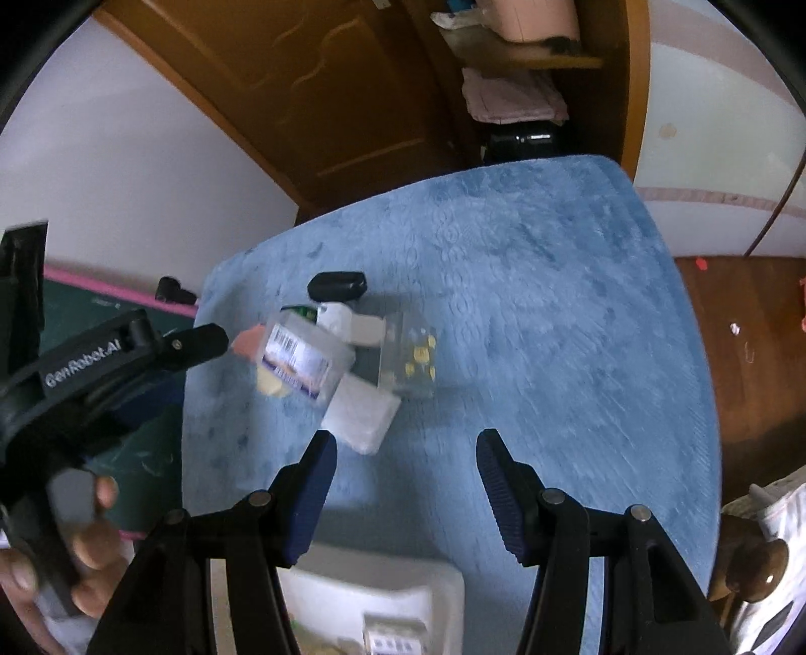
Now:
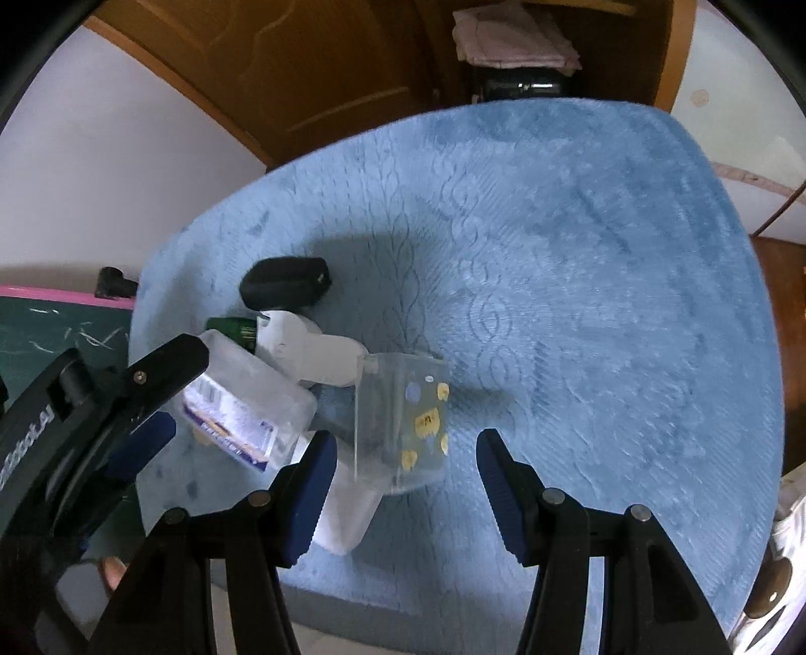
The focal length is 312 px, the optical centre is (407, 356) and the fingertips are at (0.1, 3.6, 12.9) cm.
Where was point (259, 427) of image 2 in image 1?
[319, 364]
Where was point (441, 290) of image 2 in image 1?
[434, 291]
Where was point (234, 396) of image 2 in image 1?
[305, 345]
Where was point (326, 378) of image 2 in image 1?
[364, 337]
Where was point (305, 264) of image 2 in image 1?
[352, 275]
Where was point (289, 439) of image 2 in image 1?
[336, 375]
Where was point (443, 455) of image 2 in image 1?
[432, 381]
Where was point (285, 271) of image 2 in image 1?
[341, 278]
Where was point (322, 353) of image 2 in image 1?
[362, 325]
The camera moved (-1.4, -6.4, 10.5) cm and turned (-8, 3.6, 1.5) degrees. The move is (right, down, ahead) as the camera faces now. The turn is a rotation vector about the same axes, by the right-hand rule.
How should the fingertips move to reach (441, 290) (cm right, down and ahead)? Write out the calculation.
In image 1: (434, 291)
Lens distortion: small
Without the rotation = (434, 291) rotated by (8, -3.6, -1.5) degrees = (413, 244)
Shift in y = 244 − 290 = -46 px
Pixels from centre = 244 − 356 = -112 px
Depth = (focal length × move down − pixels from centre × move ahead) / shift = (312 × (-6.4) − (-112) × 10.5) / (-46) = (-1996.8 − (-1176)) / (-46) = -820.8 / (-46) = 17.8 cm
Right of the camera = (x − centre x) × depth / focal length = (441 − 407) × 17.8 / 312 = 1.9 cm
Down from the camera = (y − centre y) × depth / focal length = (290 − 356) × 17.8 / 312 = -3.8 cm
Offset = (right, down, depth) − fingertips = (1.9, -3.8, 17.8) − (0.1, 3.6, 12.9) = (1.8, -7.4, 4.9) cm
Would the fingertips close on that exact spot? no
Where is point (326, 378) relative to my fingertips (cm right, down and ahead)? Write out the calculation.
In image 1: (364, 337)
Lens distortion: small
Without the rotation = (364, 337) rotated by (8, -3.6, -1.5) degrees = (342, 294)
Shift in y = 294 − 378 = -84 px
Pixels from centre = 294 − 356 = -62 px
Depth = (focal length × move down − pixels from centre × move ahead) / shift = (312 × (-6.4) − (-62) × 10.5) / (-84) = (-1996.8 − (-651)) / (-84) = -1345.8 / (-84) = 16.0 cm
Right of the camera = (x − centre x) × depth / focal length = (326 − 407) × 16.0 / 312 = -4.2 cm
Down from the camera = (y − centre y) × depth / focal length = (378 − 356) × 16.0 / 312 = 1.1 cm
Offset = (right, down, depth) − fingertips = (-4.2, 1.1, 16.0) − (0.1, 3.6, 12.9) = (-4.3, -2.5, 3.1) cm
Would the fingertips close on that exact spot? no
